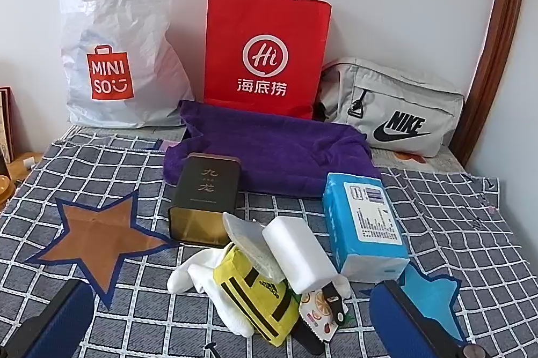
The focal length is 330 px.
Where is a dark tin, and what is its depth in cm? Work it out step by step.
Position in the image: (206, 200)
Endpoints: (174, 194), (236, 205)
Span in pixels = √((236 - 174)² + (205 - 194)²) = 63 px
Real span ≈ 7.7 cm
Distance from the camera = focal length × real span / span in pixels = 330 × 7.7 / 63 = 40.3 cm
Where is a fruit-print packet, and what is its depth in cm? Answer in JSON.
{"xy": [319, 312], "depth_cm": 32.8}
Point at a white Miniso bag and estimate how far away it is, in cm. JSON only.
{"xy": [120, 47], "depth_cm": 49.1}
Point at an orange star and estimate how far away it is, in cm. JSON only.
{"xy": [99, 235], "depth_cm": 40.9}
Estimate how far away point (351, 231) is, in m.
0.386
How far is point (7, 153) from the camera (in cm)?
77.9
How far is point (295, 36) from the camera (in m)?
0.559
